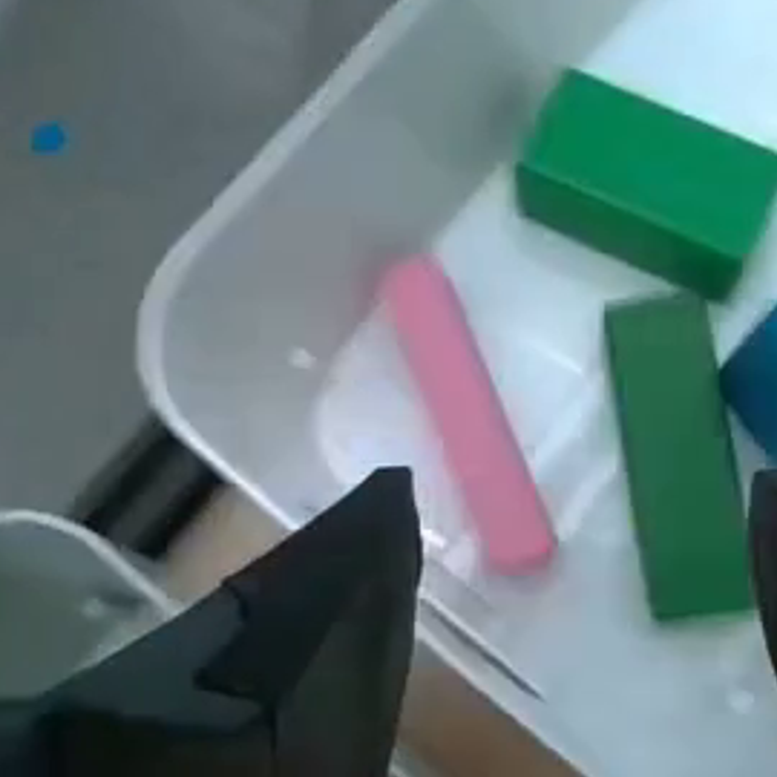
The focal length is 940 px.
(1) If the green block located at x=651, y=179 had been mistakenly moved to exactly where the pink bar located at x=464, y=415 is, which way would it need to go back in the image, right or left?
1. right 2. left
Solution: 1
(2) Suppose the photo is turned upside down. Does the pink bar located at x=464, y=415 end up nearer the top than the green block located at x=651, y=179?
1. yes 2. no
Solution: 1
(3) The green bar located at x=669, y=461 would fall on which page of a book spread, right or left, if the image is printed as-is?
1. right 2. left
Solution: 1
